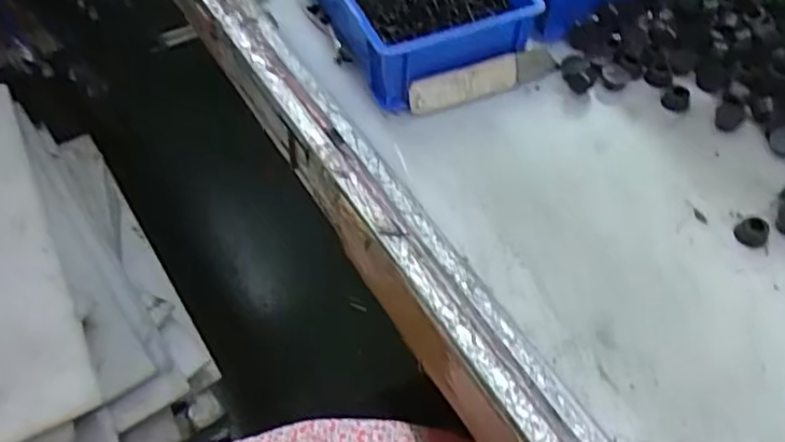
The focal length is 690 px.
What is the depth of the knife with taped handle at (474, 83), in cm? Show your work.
Opposite edges: (408, 102), (555, 59)
Real span ≈ 12.5 cm
Apparent span = √((555 - 408)² + (102 - 59)²) = 153 px
Distance = focal length · real span / apparent span = 690 · 12.5 / 153 = 56.4 cm
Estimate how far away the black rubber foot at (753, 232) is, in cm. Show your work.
Opposite edges: (733, 232), (769, 232)
Real span ≈ 2.6 cm
Apparent span = 769 - 733 = 36 px
Distance = focal length · real span / apparent span = 690 · 2.6 / 36 = 49.8 cm
